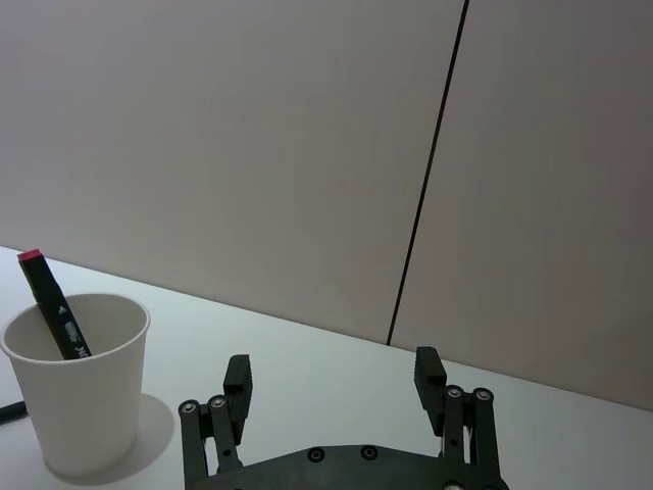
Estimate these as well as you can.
Prompt: Straight-line distance, point (624, 420) to point (456, 435)? [inches]
Response: 16.9 inches

Prompt: Straight-line distance, point (262, 98) to point (640, 94)? [inches]
Response: 13.9 inches

Prompt: Straight-line distance, point (43, 229) to point (109, 177)? [inches]
Response: 6.0 inches

Prompt: Tell me the distance from the viewpoint to point (624, 420). [inches]
Response: 16.7 inches

Prompt: i need the depth for point (109, 177)
[inches]
Response: 20.3 inches

Prompt: What's the range from the camera to point (43, 229)? [inches]
Response: 22.5 inches

Prompt: In terms of depth, which comes first from the camera: point (456, 435) or point (33, 321)?
Response: point (456, 435)

Prompt: Work out how far point (640, 94) is from the camera's viewpoint. [inches]
Response: 13.7 inches

